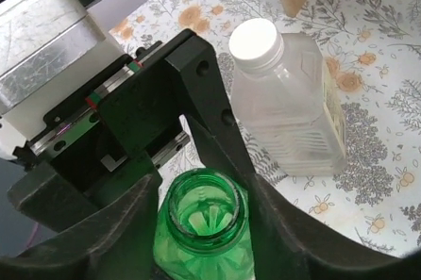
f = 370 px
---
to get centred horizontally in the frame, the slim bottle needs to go left.
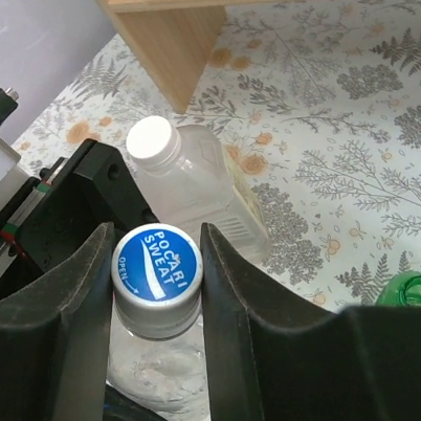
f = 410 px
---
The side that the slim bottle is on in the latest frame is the left.
